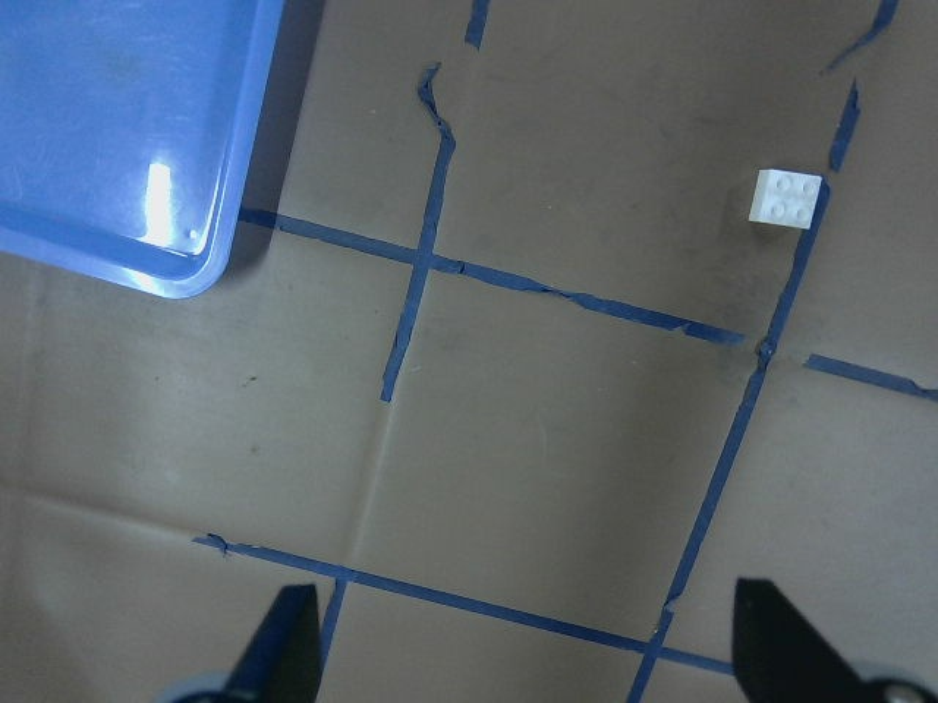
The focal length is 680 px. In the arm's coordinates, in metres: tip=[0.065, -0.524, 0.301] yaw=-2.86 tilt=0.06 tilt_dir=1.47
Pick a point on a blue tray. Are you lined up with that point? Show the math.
Blue tray: pixel (132, 101)
Spot straight below the gripper: (500, 362)
Gap right in the image ≈ -0.230 m
Gap up in the image ≈ 0.173 m
Image right, in the arm's axes = (cos(yaw), sin(yaw)) = (cos(-2.86), sin(-2.86)) = (-0.961, -0.278)
Image up, in the arm's axes = (-sin(yaw), cos(yaw)) = (0.278, -0.961)
Move = gap right · image right + gap up · image up = -0.230 · (-0.961, -0.278) + 0.173 · (0.278, -0.961) = (0.269, -0.102) m
New position = tip + move = (0.065, -0.524) + (0.269, -0.102) = (0.334, -0.626) m
Length of the move = √(0.269² + (-0.102)²) = 0.288 m
Lined up (within 0.02 m)? 0.288 ≥ 0.02, so no
